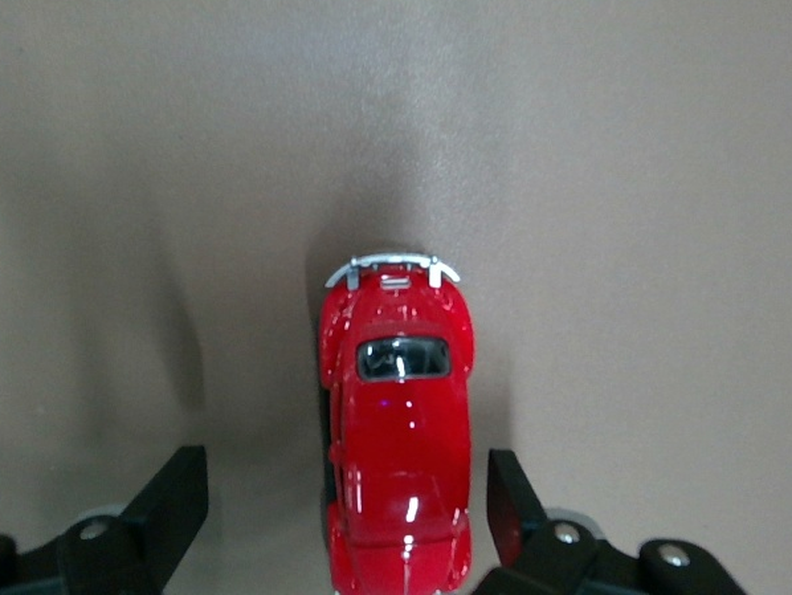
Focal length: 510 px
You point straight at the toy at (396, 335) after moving 13 millimetres to the right and 49 millimetres up.
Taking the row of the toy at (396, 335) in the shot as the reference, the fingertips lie below it.
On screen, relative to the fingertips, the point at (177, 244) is higher.
